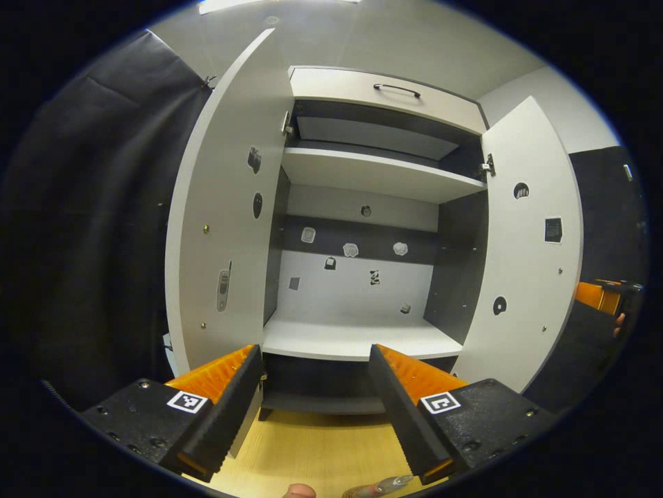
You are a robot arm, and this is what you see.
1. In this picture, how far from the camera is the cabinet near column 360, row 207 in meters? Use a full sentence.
The z-distance from the camera to the cabinet near column 360, row 207 is 0.686 metres.
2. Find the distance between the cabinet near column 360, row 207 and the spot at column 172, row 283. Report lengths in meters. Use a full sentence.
In the real scene, the cabinet near column 360, row 207 and the spot at column 172, row 283 are separated by 0.619 metres, point to point.
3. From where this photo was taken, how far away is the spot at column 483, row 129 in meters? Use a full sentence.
The distance between the lens and the spot at column 483, row 129 is 0.394 metres.
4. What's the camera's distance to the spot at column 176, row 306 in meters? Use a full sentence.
The camera sees the spot at column 176, row 306 at a depth of 0.134 metres.
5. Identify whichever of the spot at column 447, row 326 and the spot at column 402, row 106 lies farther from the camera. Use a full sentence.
Between the spot at column 447, row 326 and the spot at column 402, row 106, the object deeper in the scene is the spot at column 447, row 326.
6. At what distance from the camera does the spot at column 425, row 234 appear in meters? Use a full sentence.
From the lens, the spot at column 425, row 234 is about 0.689 metres away.
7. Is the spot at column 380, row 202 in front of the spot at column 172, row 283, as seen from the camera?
No.
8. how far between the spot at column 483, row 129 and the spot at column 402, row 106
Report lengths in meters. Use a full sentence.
The distance separating the spot at column 483, row 129 and the spot at column 402, row 106 is roughly 0.235 metres.
